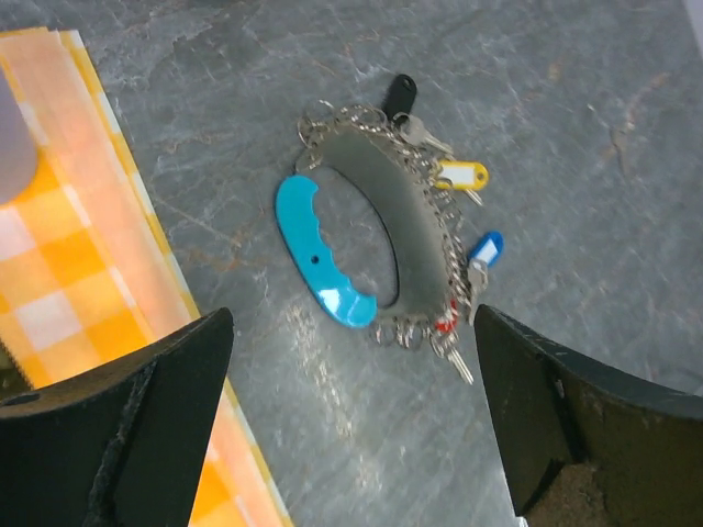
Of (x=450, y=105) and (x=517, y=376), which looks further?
(x=450, y=105)

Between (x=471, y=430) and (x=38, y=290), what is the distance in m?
0.309

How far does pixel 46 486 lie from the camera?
6.3cm

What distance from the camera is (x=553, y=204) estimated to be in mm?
399

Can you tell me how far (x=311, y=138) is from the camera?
31.0cm

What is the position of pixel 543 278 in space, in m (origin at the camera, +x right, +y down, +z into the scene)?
(0.166, 0.012, 0.385)

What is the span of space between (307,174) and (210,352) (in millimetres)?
202

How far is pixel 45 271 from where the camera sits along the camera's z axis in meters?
0.235

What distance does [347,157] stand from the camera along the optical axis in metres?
0.320

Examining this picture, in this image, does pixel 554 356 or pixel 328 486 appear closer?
pixel 554 356

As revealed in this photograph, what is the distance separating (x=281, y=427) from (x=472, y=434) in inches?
6.12

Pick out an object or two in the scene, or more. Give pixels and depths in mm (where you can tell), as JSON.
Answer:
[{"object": "stiff blue handle", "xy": [319, 257], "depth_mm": 299}, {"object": "keyring", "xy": [427, 219]}]

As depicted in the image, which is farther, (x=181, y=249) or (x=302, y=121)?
(x=302, y=121)

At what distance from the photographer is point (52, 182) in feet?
0.789

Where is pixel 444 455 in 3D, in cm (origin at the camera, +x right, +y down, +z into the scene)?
(6.6, 14.6, 32.8)

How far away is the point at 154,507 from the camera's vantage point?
0.093m

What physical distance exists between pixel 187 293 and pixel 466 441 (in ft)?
0.779

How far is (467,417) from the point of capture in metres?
0.340
